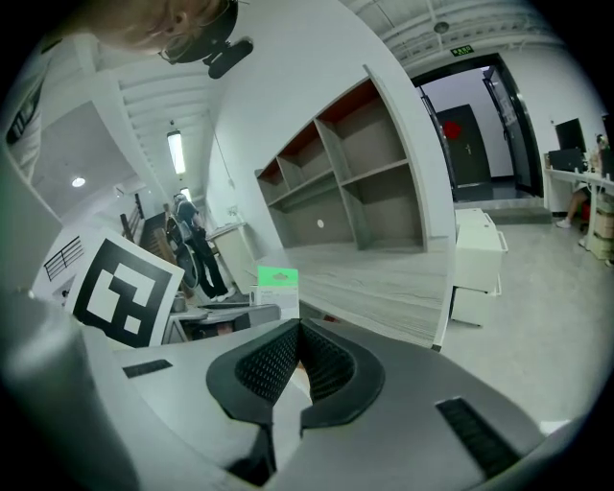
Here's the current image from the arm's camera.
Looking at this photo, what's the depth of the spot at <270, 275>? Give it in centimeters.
18.3 centimeters
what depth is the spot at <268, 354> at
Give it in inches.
2.6 inches
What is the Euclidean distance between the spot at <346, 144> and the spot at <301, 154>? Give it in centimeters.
27.9 centimeters
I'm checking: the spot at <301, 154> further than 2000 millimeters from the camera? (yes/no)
No
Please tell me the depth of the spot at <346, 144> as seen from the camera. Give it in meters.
0.514 meters
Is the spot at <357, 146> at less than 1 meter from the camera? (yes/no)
Yes
